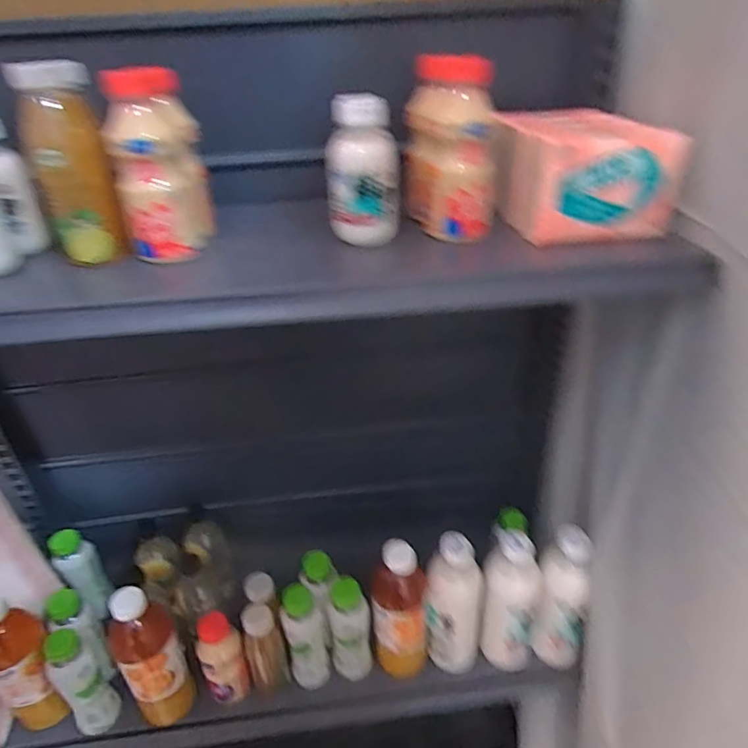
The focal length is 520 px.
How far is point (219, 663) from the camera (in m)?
0.749
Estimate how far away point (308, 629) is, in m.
0.770
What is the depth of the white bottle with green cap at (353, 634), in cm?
80.9
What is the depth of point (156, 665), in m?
0.700
